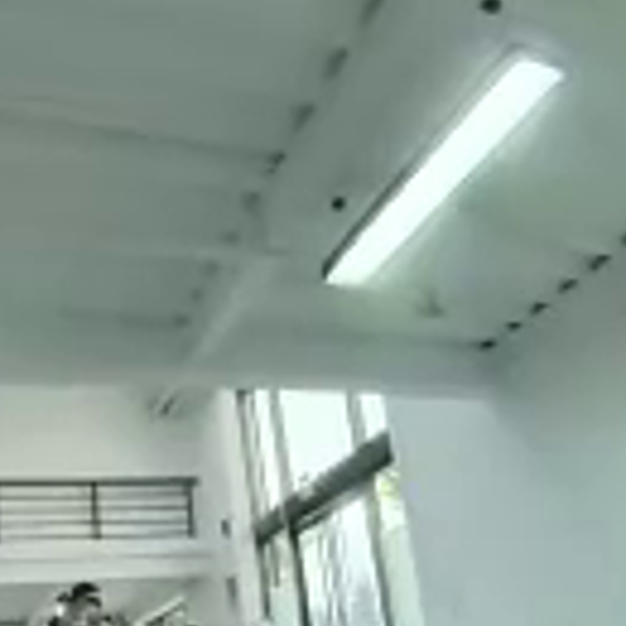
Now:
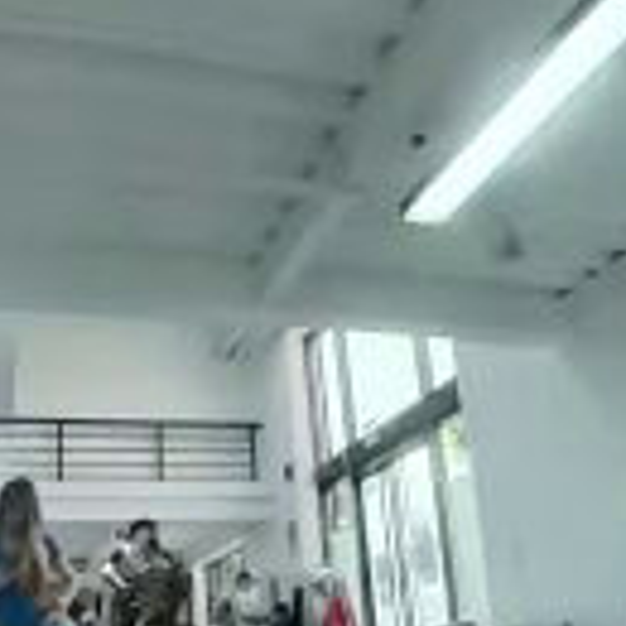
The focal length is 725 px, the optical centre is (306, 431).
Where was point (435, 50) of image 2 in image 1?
[351, 117]
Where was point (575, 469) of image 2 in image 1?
[507, 518]
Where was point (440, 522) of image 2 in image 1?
[378, 574]
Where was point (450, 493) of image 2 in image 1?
[386, 545]
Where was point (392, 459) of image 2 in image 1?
[328, 513]
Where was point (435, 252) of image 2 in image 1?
[359, 311]
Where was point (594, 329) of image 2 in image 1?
[519, 380]
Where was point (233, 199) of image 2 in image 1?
[158, 264]
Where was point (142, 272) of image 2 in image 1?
[68, 337]
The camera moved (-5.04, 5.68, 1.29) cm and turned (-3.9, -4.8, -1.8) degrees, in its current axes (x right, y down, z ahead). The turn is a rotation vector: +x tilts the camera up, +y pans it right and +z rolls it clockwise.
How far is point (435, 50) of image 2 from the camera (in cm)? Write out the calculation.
In image 1: (351, 117)
Lens distortion: too large to triangulate
Depth by eye ≈ 245.5 cm
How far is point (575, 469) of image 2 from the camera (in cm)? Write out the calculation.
In image 1: (507, 518)
Lens distortion: too large to triangulate
Depth by eye ≈ 462.3 cm
